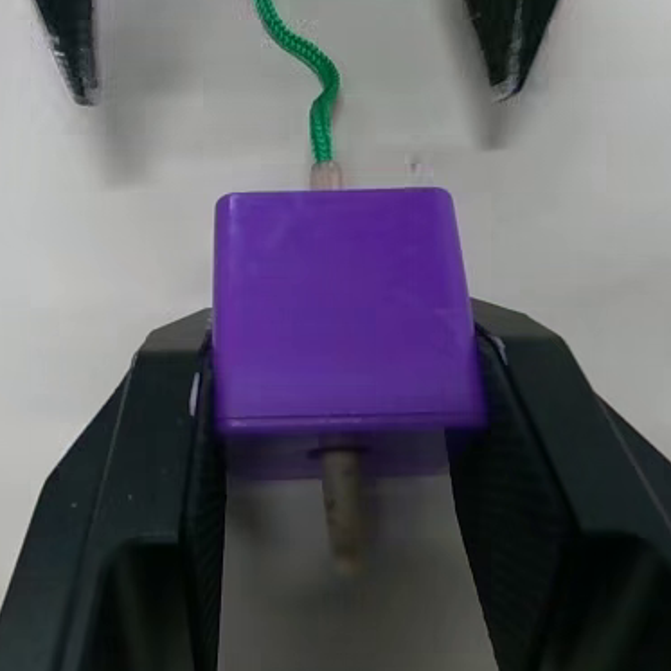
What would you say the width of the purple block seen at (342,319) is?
0.028 m.

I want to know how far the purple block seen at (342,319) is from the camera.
0.076 m.

